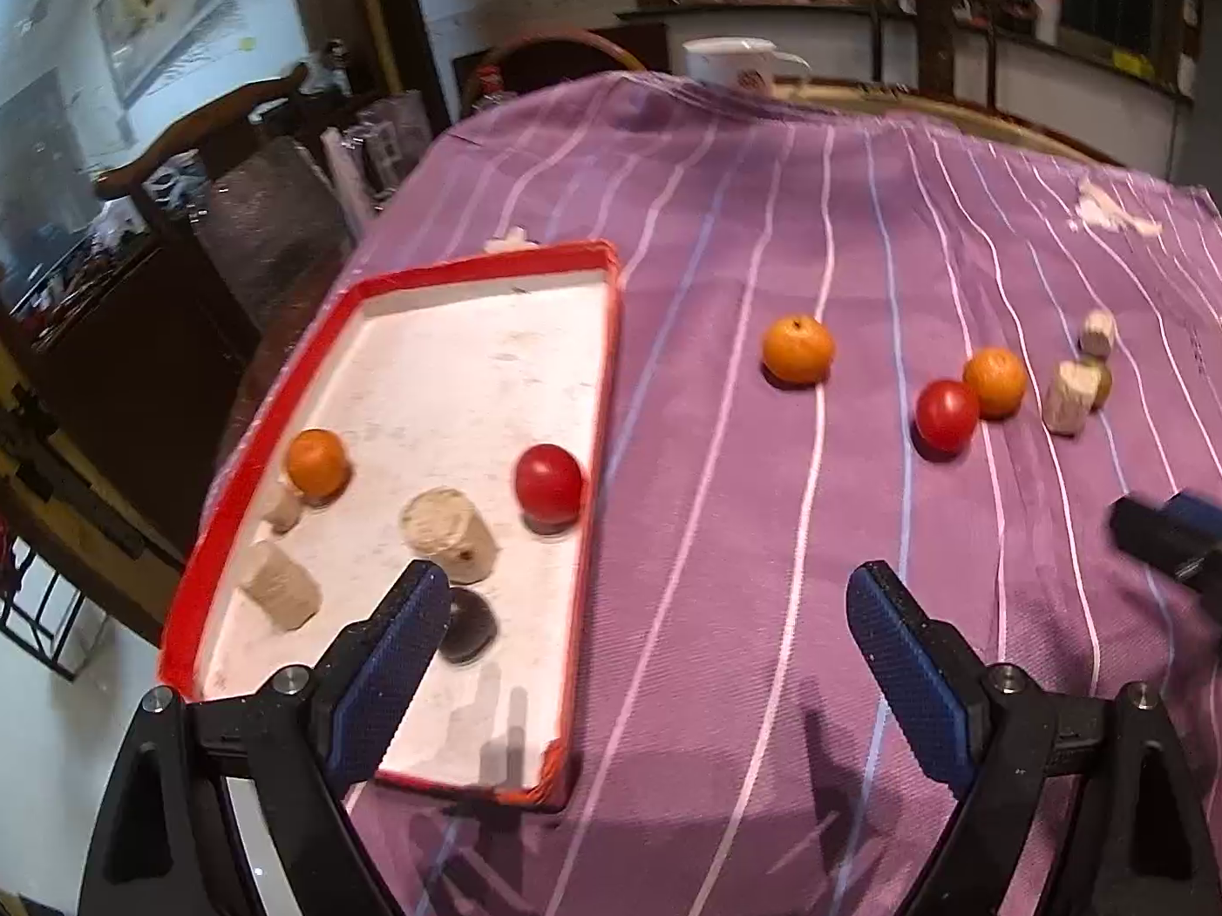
Reading the image line by line, starting at the top like a page of text, which of the red fruit at (547, 482) or the mug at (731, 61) comes earlier?
the mug
Coming at the mug from the side opposite the red fruit at (547, 482): is that the left or right in the camera image?
right
If a box is put right beside the orange at (799, 348) on its left-hand side in the picture, is it horizontally closer to the red fruit at (547, 482) than the orange at (799, 348) is?
yes
Suppose the image is a map with north at the bottom. Is the mug north of the red fruit at (547, 482)?
no
The orange at (799, 348) gets reached by a sideways scan starting at the image centre if the scan goes which way, left or right?
right
Is it correct to say that the red fruit at (547, 482) sits nearer to the camera than the mug?
yes
